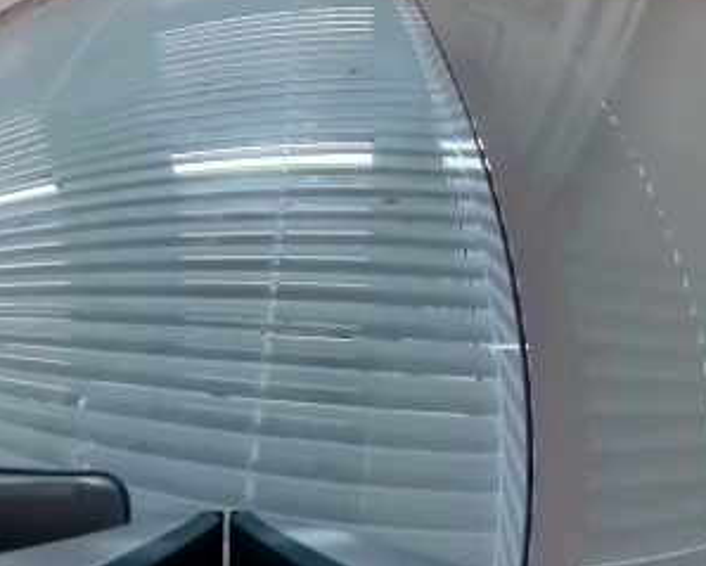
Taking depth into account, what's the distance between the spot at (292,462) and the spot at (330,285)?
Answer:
Approx. 5.0 inches.
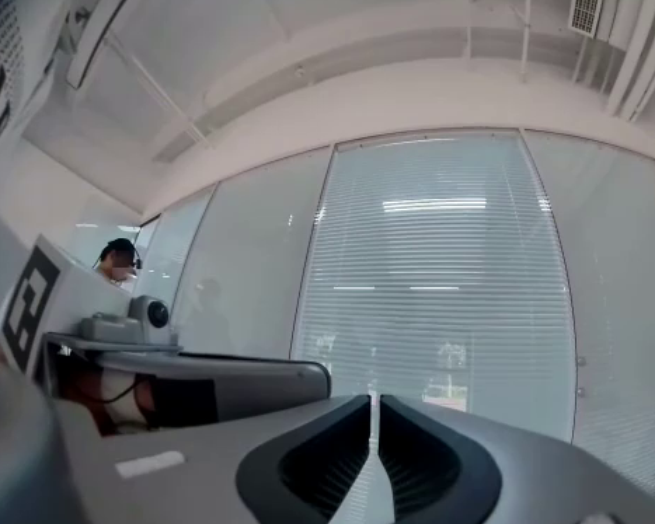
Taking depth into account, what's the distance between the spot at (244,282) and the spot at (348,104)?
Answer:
Approx. 59.0 inches.
